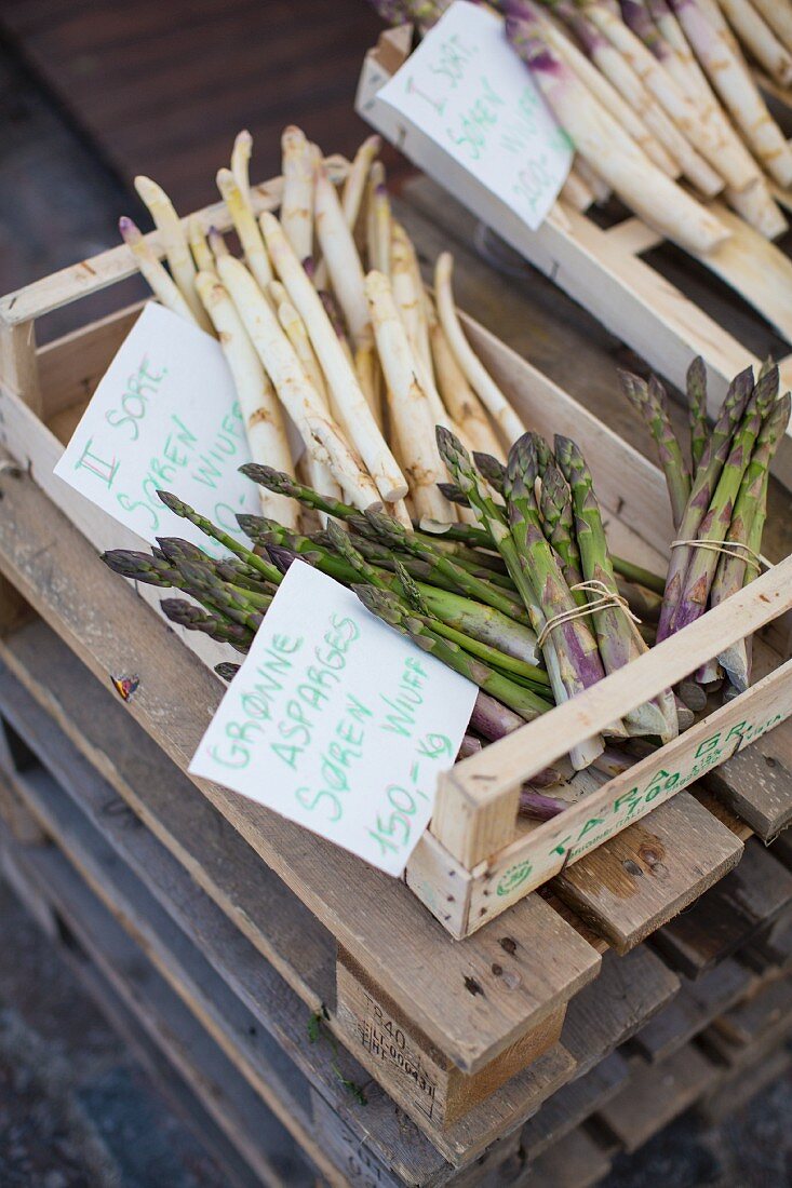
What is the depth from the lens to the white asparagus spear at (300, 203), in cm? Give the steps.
Edges: (300, 129), (298, 259)
Actual size across the line of sight ≈ 29.2 cm
Size in pixels = √((300 − 298)² + (259 − 129)²) = 130 px
Focal length ≈ 1100 px
Depth = focal length × actual size / size in pixels = 1100 × 29.2 / 130 = 247.1 cm
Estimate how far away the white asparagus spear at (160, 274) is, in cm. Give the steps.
Edges: (124, 216), (196, 326)
Actual size across the line of sight ≈ 27.9 cm
Size in pixels = √((196 − 124)² + (326 − 216)²) = 131 px
Depth = focal length × actual size / size in pixels = 1100 × 27.9 / 131 = 234.3 cm
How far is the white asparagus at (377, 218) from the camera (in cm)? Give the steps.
Edges: (379, 161), (378, 272)
Actual size across the line of sight ≈ 25.7 cm
Size in pixels = √((379 − 378)² + (272 − 161)²) = 111 px
Depth = focal length × actual size / size in pixels = 1100 × 25.7 / 111 = 254.7 cm
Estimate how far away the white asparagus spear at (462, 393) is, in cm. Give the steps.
Edges: (431, 326), (502, 461)
Actual size across the line of sight ≈ 33.6 cm
Size in pixels = √((502 − 431)² + (461 − 326)²) = 153 px
Depth = focal length × actual size / size in pixels = 1100 × 33.6 / 153 = 241.6 cm
